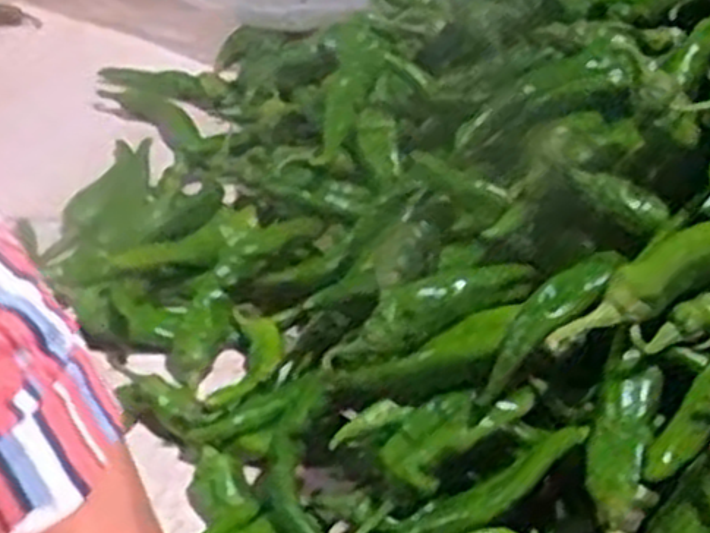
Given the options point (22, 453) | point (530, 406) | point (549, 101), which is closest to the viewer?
point (22, 453)

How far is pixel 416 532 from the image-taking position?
0.495 m

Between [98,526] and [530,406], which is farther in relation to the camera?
[530,406]

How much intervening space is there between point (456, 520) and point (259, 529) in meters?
0.127

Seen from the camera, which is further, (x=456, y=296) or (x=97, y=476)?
(x=456, y=296)

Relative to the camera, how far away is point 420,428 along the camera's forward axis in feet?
1.718

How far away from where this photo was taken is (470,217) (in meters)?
0.569

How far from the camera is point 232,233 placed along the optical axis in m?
0.769

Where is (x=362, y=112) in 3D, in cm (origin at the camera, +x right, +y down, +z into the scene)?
(0.6, -10.4, 74.7)

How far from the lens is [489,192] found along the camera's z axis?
54.8 centimetres

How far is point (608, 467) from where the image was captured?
45.3 cm

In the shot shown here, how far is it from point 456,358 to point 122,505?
0.667 ft

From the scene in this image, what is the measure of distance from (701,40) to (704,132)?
8.5 centimetres

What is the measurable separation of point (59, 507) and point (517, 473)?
22.7 centimetres

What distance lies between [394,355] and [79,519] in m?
0.214

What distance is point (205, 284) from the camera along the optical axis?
28.40 inches

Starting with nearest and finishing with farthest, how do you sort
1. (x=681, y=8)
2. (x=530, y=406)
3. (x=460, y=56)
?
(x=530, y=406) < (x=681, y=8) < (x=460, y=56)

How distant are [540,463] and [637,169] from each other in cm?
15.1

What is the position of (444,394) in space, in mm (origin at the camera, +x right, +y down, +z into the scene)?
(43, 61, 524)

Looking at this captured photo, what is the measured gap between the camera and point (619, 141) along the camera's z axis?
1.720 feet

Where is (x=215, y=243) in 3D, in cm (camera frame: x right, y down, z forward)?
(-9.3, -1.5, 76.0)

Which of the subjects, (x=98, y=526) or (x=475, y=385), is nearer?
(x=98, y=526)

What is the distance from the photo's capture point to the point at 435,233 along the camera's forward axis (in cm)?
56.5
